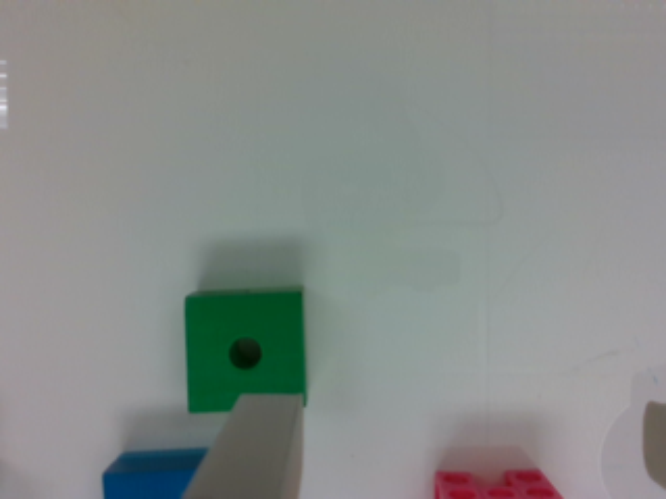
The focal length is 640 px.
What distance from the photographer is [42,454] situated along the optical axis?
355 millimetres

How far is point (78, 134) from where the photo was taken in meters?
0.346

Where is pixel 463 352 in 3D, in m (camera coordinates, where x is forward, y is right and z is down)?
(0.352, 0.071, 0.058)

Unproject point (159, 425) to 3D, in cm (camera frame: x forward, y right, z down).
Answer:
(35.5, -9.7, 9.8)

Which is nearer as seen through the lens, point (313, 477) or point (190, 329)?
point (190, 329)

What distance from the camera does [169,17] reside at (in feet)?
1.126

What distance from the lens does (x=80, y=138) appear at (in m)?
0.346

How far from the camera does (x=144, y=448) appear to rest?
0.356 metres

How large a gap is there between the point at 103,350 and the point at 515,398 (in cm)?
22.8

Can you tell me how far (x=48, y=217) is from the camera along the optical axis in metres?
0.348

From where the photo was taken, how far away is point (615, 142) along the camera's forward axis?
13.63 inches

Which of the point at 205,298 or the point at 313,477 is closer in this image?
the point at 205,298

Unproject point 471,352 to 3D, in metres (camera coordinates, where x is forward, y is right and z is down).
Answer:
(0.352, 0.075, 0.058)

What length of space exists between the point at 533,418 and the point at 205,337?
185 millimetres

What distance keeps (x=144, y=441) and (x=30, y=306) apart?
97 mm

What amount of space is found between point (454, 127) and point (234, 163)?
121 millimetres

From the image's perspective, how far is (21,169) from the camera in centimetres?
34.6

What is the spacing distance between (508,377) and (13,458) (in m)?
0.277

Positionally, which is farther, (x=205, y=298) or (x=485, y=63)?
(x=485, y=63)

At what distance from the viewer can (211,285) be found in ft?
1.150

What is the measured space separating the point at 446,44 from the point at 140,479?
278mm
